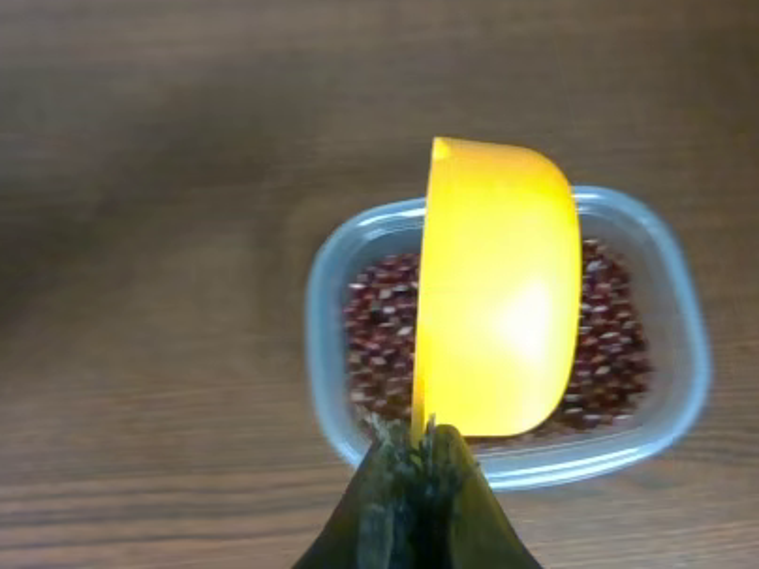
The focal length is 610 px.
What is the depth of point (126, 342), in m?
0.310
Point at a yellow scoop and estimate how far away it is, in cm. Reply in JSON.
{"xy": [500, 271], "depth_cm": 11.1}
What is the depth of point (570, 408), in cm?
27.0
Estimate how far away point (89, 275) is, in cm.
32.2
